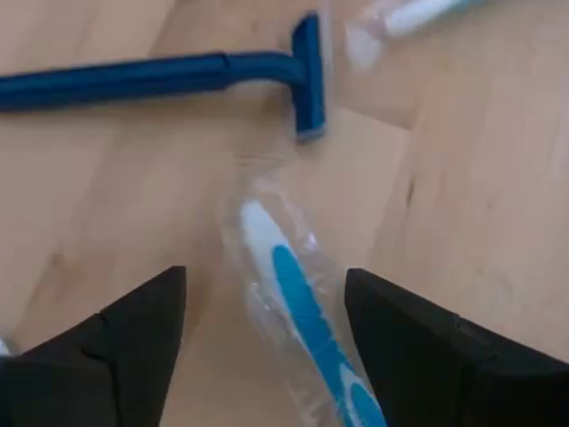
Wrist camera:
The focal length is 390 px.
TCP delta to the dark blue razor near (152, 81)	left 3.6 centimeters, up 5.3 centimeters, forward 2.8 centimeters
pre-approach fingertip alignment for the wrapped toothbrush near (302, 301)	right 0.8 centimeters, down 0.7 centimeters
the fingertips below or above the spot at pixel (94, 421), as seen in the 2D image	above
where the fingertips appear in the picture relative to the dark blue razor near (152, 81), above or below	below
